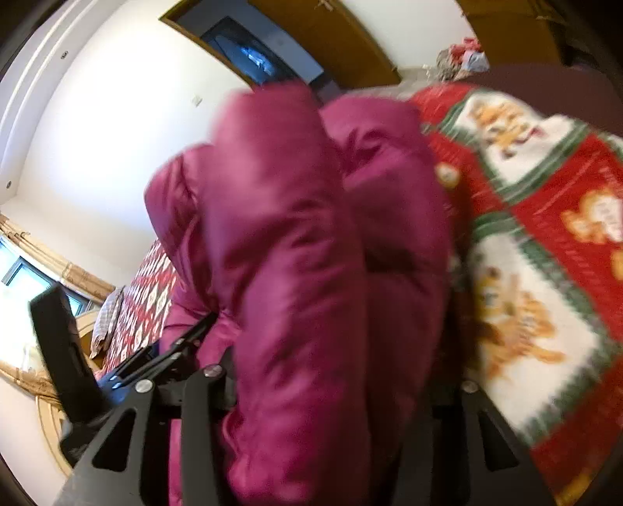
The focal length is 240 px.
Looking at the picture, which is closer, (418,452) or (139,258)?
(418,452)

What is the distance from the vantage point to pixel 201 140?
5.473 ft

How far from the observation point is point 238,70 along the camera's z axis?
1.400 m

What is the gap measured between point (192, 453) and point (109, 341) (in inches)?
65.83

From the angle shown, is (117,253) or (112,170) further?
(117,253)

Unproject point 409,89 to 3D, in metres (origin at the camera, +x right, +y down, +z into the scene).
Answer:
(0.716, -1.224, 1.205)

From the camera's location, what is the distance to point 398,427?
5.0cm

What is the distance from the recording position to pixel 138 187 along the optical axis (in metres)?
1.633

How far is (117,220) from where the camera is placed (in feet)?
5.467

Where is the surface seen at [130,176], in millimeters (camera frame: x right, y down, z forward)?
(-1484, -779, 1554)

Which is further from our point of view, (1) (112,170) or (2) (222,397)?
(1) (112,170)

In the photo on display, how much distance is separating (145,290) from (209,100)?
1.646 m

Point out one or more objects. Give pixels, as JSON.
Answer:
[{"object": "jacket", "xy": [311, 252]}]

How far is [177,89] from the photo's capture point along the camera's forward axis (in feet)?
4.396

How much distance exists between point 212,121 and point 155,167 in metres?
0.614

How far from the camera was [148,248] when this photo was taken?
1928mm

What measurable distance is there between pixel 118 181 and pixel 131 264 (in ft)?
2.709

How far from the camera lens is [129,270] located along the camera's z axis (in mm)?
1937
